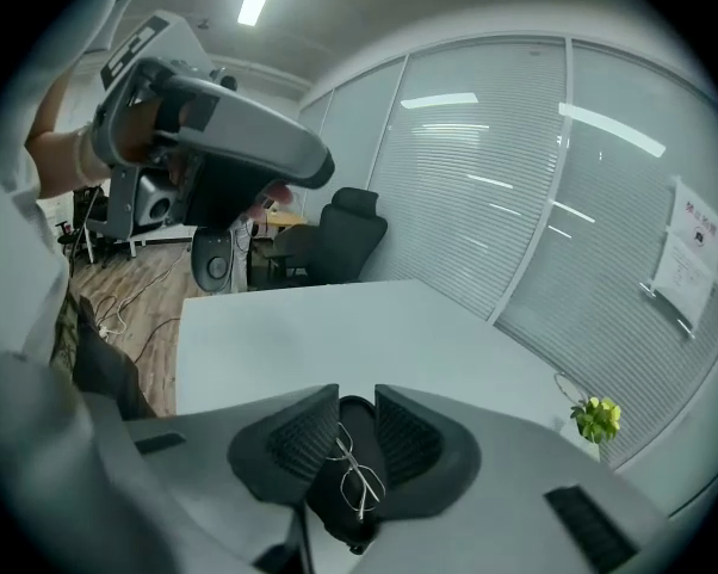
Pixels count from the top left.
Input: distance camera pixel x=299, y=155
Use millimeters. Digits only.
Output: 72
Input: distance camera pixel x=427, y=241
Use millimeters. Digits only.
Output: 903
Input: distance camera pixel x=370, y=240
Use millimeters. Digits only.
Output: 1059
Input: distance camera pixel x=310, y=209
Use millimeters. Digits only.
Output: 1818
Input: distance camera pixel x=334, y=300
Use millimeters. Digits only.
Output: 525
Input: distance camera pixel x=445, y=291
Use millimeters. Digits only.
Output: 850
